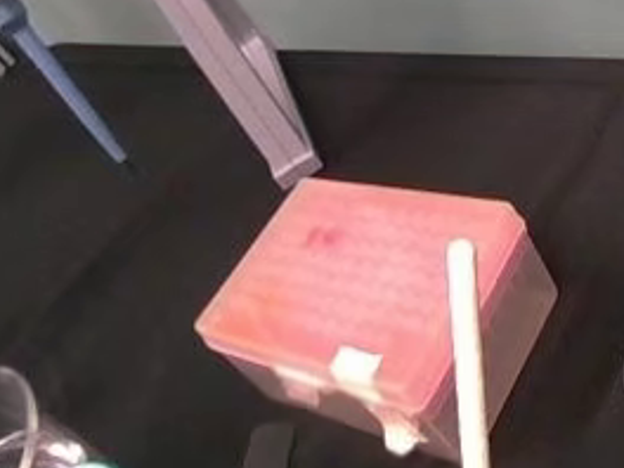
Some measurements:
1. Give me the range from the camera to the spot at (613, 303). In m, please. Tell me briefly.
0.354m or so.
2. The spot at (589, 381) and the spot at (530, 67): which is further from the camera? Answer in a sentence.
The spot at (530, 67) is farther.
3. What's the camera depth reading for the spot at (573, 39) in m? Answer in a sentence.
The spot at (573, 39) sits about 0.867m away.
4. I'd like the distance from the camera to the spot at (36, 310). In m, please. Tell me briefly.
Maybe 0.572m.
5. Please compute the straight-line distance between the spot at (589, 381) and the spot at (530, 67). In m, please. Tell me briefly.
Roughly 0.198m.
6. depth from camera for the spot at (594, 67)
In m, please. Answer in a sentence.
The depth is 0.447m.
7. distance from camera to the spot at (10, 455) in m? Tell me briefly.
Around 0.318m.
